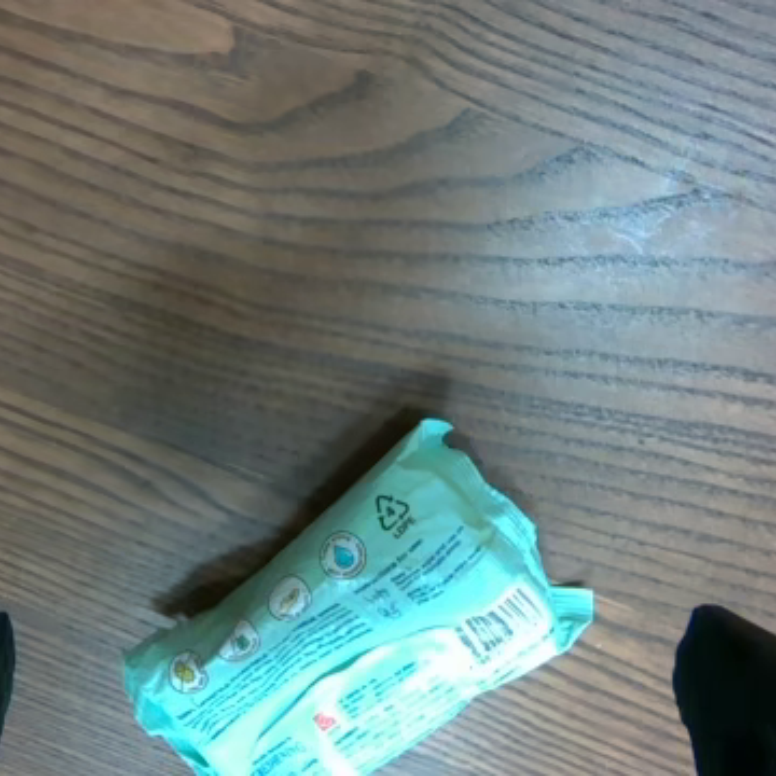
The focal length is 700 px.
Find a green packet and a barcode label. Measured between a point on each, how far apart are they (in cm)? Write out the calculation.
Green packet: pixel (402, 611), depth: about 19.3 cm
Barcode label: pixel (507, 628), depth: about 19.7 cm
Difference across the image: about 3.1 cm
Depth difference = 19.7 - 19.3 = 0.4 cm
Straight-line distance = sqrt(difference across the image^2 + depth difference^2) = sqrt(3.1^2 + 0.4^2) = 3.1 cm
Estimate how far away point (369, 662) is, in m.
0.200
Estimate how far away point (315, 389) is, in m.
0.209
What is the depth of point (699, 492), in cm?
20.4
